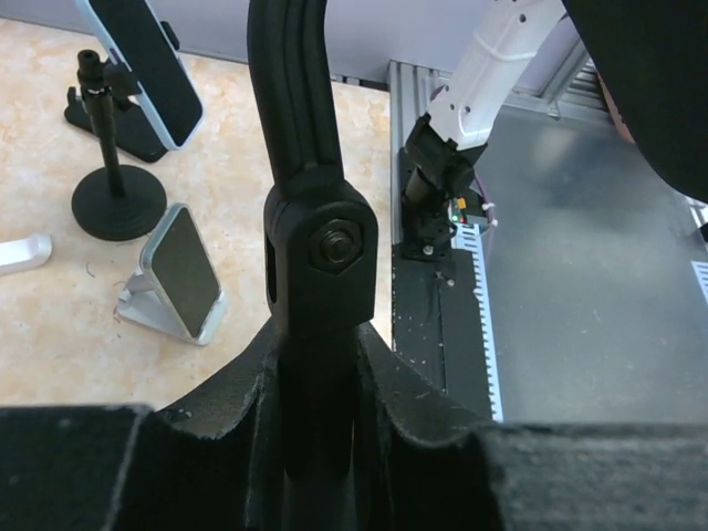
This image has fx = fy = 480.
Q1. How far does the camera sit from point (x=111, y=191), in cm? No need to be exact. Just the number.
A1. 57

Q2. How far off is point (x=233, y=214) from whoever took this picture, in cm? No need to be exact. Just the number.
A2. 61

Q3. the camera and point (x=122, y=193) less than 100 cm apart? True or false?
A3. true

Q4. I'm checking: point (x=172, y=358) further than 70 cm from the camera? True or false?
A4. false

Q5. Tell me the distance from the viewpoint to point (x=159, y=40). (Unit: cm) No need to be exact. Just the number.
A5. 42

